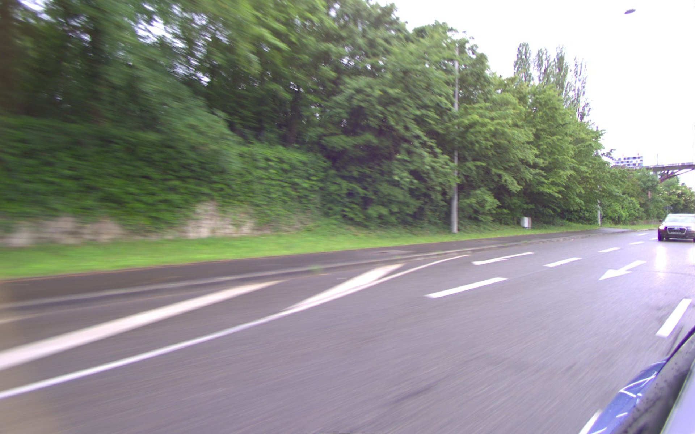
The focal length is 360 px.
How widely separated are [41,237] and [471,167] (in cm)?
2155

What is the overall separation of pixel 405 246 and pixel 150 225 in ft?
32.1

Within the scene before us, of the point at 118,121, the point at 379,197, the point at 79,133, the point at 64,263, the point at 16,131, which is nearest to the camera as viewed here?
the point at 64,263

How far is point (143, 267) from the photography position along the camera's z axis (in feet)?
28.5

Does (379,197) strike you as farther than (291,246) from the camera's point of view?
Yes

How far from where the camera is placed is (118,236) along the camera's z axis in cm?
1254

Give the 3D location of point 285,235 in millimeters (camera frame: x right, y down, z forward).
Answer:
(-2462, 917, 15323)

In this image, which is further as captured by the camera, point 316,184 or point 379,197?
point 379,197

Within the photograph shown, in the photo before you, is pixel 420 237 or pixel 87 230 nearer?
pixel 87 230

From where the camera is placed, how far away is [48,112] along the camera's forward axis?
13.7 m

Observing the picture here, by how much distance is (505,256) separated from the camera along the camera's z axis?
41.3 feet

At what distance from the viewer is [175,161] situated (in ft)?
44.3

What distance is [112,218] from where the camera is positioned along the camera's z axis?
12524mm

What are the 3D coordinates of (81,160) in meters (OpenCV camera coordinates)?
(-8.54, -1.63, 11.74)

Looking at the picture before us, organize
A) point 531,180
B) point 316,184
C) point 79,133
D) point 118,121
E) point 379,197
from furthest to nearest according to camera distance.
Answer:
point 531,180 > point 379,197 > point 316,184 > point 118,121 > point 79,133

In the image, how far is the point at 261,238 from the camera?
48.0ft

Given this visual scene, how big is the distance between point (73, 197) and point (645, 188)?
61.5 m

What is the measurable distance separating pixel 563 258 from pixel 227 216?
503 inches

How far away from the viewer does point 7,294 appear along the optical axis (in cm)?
591

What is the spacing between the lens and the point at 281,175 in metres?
16.8

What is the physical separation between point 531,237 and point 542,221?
16131mm

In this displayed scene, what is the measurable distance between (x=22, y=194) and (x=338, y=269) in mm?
9833

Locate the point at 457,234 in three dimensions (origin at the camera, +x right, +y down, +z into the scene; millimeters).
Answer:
(6629, 1205, 20815)
